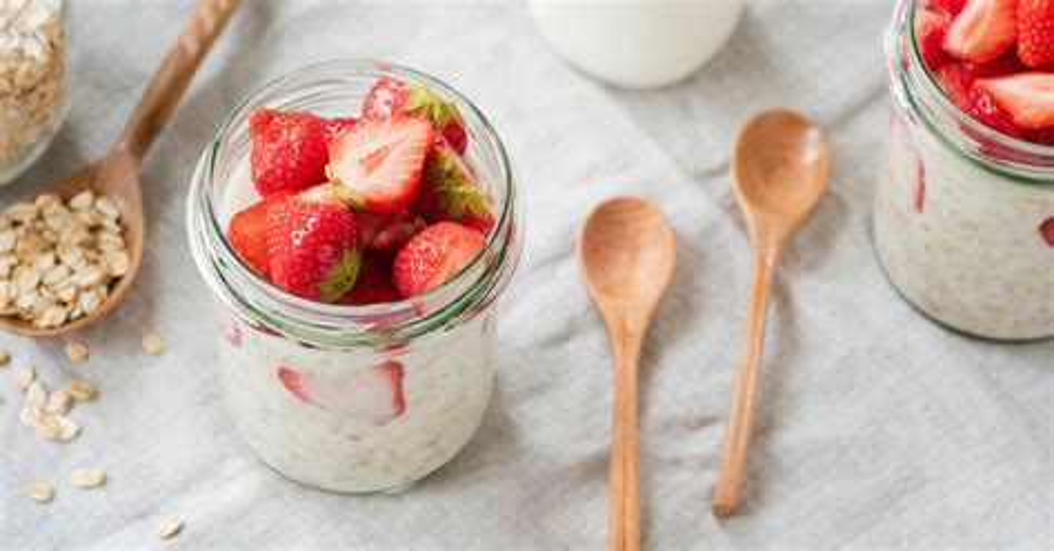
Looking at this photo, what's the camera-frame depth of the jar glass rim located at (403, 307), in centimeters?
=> 63.1 centimeters
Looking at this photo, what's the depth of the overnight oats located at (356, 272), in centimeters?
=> 63.4 centimeters
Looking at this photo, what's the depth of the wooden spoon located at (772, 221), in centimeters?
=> 76.9 centimeters
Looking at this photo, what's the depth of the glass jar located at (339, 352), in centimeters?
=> 64.7 centimeters
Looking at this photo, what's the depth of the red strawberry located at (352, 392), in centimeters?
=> 66.5 centimeters
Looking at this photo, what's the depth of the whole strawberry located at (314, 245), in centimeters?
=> 62.2 centimeters
